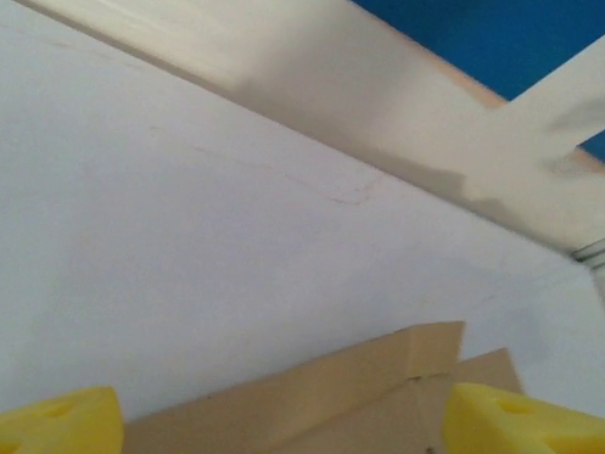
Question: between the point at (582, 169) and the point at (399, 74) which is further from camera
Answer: point at (582, 169)

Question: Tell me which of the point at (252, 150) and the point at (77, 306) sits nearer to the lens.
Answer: point at (77, 306)

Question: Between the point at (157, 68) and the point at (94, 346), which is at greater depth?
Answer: point at (157, 68)

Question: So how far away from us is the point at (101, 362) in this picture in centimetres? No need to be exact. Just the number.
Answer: 26

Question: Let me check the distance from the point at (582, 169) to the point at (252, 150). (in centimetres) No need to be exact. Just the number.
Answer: 42

